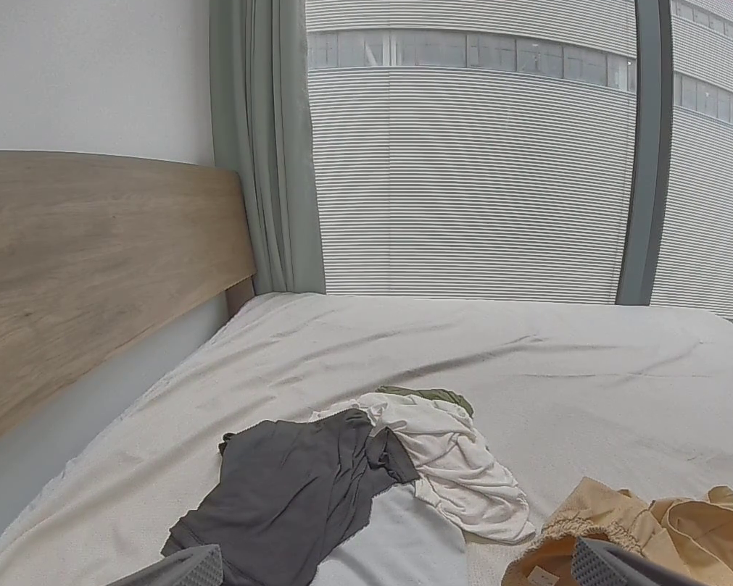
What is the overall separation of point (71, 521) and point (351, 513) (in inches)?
14.13

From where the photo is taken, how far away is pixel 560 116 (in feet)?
4.547

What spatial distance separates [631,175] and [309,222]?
1.366 m

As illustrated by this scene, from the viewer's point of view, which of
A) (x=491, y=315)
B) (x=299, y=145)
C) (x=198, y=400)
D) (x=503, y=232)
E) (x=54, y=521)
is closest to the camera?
(x=54, y=521)

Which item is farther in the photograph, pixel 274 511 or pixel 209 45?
pixel 209 45

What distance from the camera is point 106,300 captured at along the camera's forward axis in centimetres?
65.5

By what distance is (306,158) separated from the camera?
4.360 ft

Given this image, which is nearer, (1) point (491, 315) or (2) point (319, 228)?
(1) point (491, 315)

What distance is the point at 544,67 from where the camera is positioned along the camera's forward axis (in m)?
1.349

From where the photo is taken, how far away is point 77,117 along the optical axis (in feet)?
2.150

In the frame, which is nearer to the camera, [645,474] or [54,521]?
[54,521]

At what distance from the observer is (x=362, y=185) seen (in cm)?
149.4

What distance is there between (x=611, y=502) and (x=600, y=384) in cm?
48.1

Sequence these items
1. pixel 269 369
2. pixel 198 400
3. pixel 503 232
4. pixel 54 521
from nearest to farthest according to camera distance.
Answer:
pixel 54 521
pixel 198 400
pixel 269 369
pixel 503 232

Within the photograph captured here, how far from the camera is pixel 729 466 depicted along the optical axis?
400 mm

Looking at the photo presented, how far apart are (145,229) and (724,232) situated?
7.175 ft

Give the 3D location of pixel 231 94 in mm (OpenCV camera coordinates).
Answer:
(-485, -729, 1280)

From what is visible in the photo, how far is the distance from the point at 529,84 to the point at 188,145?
1.279 m

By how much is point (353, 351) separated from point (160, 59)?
0.996m

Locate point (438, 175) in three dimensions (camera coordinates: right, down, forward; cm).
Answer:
(27.8, -47.0, 147.2)

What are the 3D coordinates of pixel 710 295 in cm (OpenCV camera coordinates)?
(160.7, -6.1, 137.0)

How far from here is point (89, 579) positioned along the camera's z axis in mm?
272

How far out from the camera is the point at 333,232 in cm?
152.7
